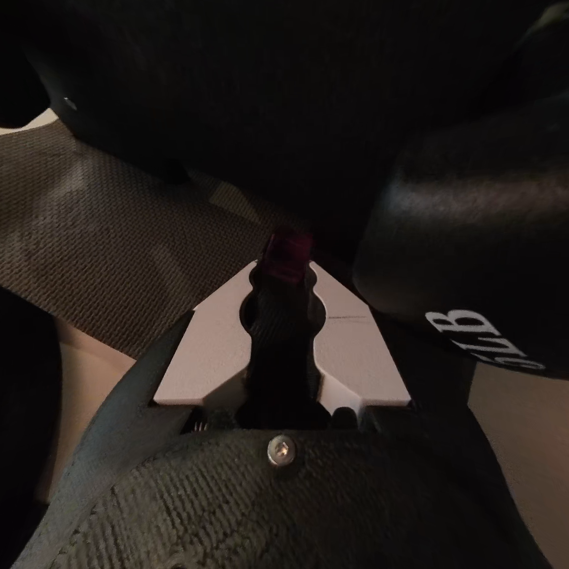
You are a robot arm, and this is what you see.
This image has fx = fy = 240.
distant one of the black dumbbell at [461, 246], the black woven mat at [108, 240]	black woven mat
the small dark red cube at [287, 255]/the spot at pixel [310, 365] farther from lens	small dark red cube at [287, 255]
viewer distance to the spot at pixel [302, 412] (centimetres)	13
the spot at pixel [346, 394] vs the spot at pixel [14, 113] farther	spot at pixel [14, 113]
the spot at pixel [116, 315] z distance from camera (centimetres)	14
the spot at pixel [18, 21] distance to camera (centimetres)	10
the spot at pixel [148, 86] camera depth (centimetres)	11
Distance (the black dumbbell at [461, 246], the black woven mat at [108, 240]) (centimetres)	18
